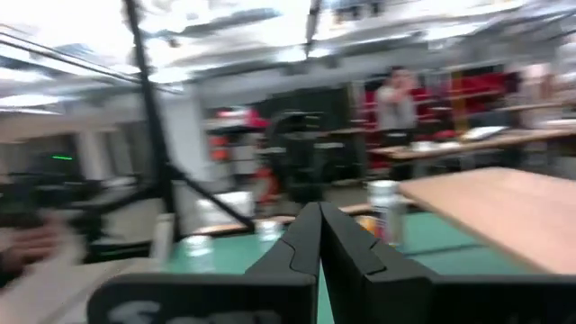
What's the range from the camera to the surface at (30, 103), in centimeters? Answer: Roughly 413.2 cm from the viewpoint.
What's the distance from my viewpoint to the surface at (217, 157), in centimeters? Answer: About 279.1 cm.
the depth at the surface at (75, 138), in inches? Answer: I'd say 167.0 in.
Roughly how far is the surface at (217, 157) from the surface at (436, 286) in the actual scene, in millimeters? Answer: Best guess: 2847 mm.
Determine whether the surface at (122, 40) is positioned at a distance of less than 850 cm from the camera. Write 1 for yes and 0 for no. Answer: 1
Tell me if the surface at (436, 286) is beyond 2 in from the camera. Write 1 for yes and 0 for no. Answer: 0
